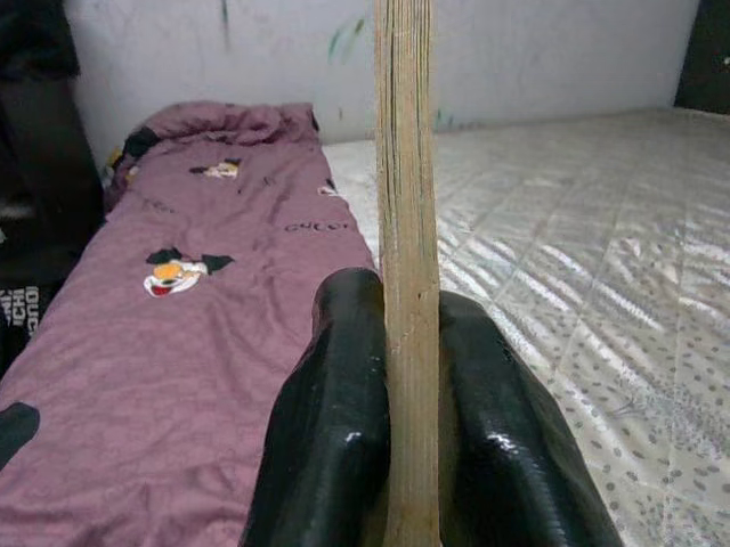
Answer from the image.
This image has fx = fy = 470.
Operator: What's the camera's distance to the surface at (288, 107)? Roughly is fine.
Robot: 125 cm.
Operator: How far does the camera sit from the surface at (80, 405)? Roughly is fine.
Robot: 42 cm.
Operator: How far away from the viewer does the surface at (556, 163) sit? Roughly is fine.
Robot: 108 cm.
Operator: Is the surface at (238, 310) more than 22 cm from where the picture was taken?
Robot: Yes.
